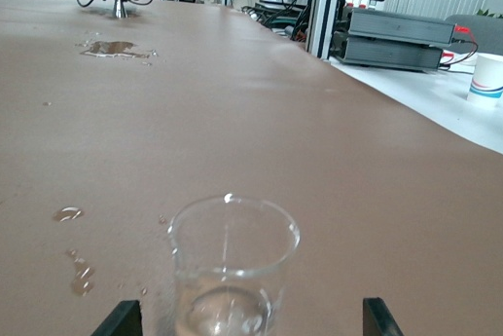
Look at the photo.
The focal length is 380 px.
Relative to the gripper, how far over to the left or right is the cup seen at (x=233, y=286)? Roughly is fine. Use a full sentence.
The off-center distance of the cup seen at (x=233, y=286) from the gripper centerline is 1 cm left.
